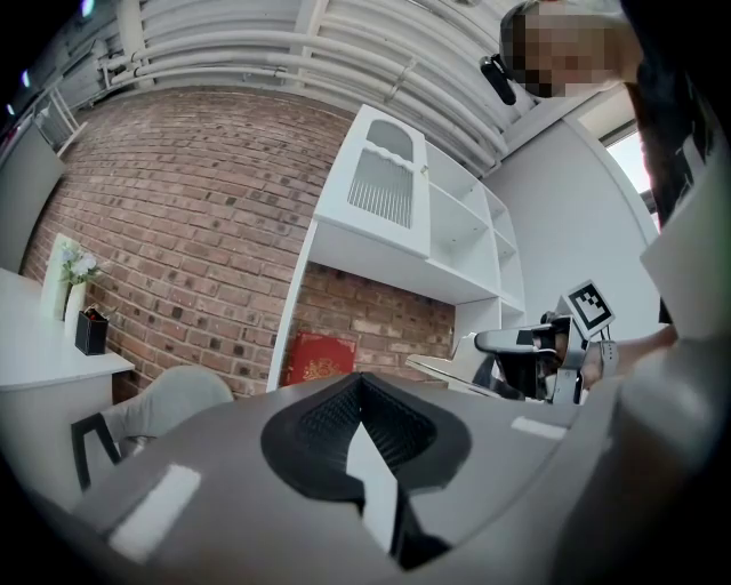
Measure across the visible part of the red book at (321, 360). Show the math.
True size ≈ 18.0 cm
Edge pixels: (290, 357), (353, 365)
Apparent size = √((353 − 290)² + (365 − 357)²) = 64 px
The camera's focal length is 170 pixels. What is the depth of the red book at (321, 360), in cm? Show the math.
Depth = focal length × true size ÷ apparent size = 170 × 18.0 ÷ 64 = 47.8 cm
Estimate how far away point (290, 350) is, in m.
0.548
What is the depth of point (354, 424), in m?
0.094
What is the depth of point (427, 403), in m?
0.067
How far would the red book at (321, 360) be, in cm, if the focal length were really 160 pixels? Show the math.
Depth = focal length × true size ÷ apparent size = 160 × 18.0 ÷ 64 = 45.0 cm
